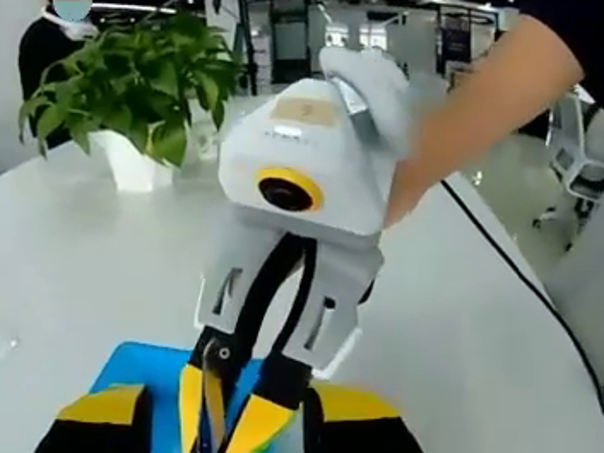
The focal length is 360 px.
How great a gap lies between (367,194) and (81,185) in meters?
0.706

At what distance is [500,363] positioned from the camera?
0.279m

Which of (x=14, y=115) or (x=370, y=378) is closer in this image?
(x=370, y=378)

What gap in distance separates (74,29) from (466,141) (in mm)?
1555

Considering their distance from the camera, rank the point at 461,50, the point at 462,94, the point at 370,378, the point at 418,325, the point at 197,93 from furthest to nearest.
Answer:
the point at 461,50
the point at 197,93
the point at 418,325
the point at 370,378
the point at 462,94

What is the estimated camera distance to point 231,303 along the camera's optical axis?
0.172 m

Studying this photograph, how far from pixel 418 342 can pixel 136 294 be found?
0.958 feet

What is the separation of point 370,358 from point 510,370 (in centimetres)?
13.7

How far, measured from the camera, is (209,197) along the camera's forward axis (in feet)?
1.925

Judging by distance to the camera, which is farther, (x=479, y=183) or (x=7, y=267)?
(x=479, y=183)

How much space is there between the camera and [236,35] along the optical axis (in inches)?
64.91

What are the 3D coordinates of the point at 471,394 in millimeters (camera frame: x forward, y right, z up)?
(253, 147, -134)

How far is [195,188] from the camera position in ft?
2.044

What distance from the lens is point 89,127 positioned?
49.7 centimetres

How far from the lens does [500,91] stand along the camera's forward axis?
0.213 m

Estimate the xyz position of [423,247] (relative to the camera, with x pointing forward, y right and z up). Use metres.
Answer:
(0.453, 0.160, -0.026)

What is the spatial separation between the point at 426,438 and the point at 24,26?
11.663 feet

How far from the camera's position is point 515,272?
0.399 metres

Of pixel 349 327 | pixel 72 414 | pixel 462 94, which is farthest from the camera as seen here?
pixel 462 94

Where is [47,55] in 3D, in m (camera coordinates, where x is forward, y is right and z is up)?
(1.069, -0.988, 0.713)

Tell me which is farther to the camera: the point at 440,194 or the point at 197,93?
the point at 440,194

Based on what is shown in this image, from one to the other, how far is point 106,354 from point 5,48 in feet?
10.305

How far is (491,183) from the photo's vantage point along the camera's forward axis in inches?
113.95
